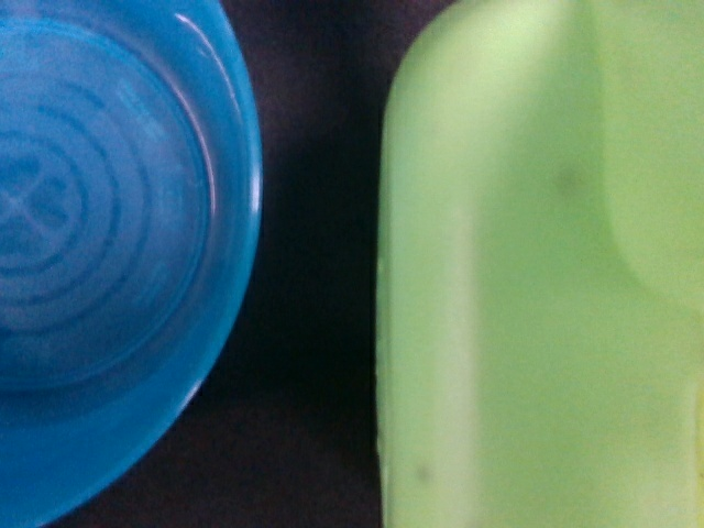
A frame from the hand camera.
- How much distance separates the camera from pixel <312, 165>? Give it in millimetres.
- 149 millimetres
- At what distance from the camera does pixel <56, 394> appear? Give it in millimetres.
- 148 millimetres
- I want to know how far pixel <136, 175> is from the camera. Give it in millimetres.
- 148 millimetres
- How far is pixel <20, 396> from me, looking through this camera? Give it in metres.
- 0.148 metres
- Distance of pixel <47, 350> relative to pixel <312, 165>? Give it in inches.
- 2.8 inches
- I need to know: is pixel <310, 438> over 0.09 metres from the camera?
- yes
